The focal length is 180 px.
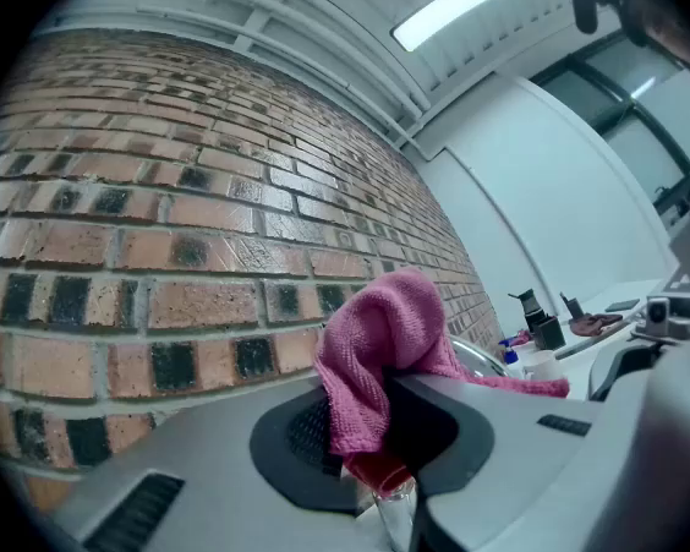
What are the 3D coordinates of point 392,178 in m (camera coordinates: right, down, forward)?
(0.220, -0.476, 0.809)

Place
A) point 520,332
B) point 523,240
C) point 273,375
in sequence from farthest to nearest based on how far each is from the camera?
point 523,240, point 520,332, point 273,375

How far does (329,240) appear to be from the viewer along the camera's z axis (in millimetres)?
329

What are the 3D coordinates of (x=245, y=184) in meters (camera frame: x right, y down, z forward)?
(-0.162, -0.146, 0.264)

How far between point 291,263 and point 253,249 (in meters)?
0.055

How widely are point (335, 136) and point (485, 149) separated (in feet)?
4.394

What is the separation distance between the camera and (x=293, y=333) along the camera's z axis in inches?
8.38

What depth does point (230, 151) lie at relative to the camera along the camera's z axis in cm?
27.0

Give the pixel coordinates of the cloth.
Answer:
(374, 337)

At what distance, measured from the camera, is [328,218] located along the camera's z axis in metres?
0.356

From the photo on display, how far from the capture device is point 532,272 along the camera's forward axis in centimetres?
86.0

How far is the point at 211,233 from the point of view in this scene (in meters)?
0.200

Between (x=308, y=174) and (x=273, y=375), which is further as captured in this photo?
(x=308, y=174)

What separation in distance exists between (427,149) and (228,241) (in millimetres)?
1972

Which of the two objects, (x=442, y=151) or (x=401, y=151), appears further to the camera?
(x=401, y=151)

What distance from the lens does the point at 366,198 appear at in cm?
50.7

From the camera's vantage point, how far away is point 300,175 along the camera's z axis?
362mm

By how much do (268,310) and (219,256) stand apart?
86mm
